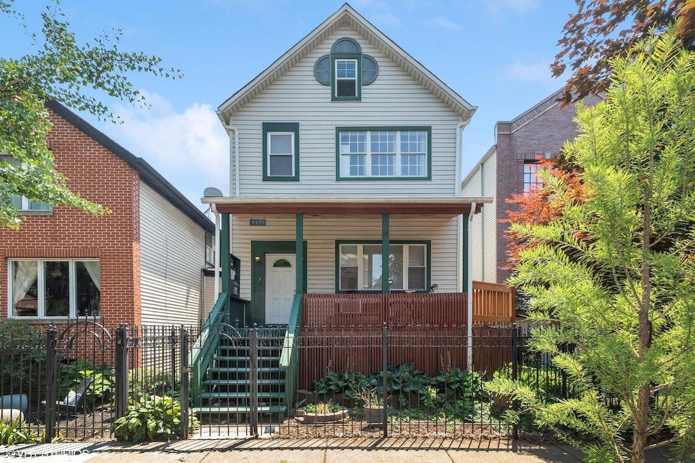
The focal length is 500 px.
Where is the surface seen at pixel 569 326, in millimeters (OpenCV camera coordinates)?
(2168, 927, 4922)

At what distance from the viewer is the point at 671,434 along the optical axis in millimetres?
8125

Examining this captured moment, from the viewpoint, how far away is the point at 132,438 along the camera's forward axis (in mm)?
7832

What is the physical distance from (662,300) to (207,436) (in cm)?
676

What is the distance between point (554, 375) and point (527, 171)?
12612mm

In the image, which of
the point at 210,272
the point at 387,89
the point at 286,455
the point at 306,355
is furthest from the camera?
the point at 210,272

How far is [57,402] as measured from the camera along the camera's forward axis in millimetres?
8602

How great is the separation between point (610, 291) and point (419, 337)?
622cm

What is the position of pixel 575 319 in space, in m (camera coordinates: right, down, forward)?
(2.12, 0.82, 4.70)

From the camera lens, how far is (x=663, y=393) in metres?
5.01

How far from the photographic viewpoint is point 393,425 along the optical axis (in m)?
8.48

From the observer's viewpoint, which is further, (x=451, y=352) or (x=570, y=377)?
(x=451, y=352)

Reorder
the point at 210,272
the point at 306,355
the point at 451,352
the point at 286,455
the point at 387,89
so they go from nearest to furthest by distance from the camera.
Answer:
1. the point at 286,455
2. the point at 306,355
3. the point at 451,352
4. the point at 387,89
5. the point at 210,272

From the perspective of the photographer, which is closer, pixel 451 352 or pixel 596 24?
pixel 596 24

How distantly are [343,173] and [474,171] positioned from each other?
481 inches

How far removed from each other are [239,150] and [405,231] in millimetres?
5146

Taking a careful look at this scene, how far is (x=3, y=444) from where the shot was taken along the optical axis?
25.3 ft

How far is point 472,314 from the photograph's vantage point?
1166 cm

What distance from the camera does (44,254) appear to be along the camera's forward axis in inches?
497

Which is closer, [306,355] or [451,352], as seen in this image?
[306,355]

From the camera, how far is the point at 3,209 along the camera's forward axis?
973 centimetres

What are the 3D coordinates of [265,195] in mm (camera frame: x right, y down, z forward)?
(-2285, -997, 13984)

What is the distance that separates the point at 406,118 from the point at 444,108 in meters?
1.09
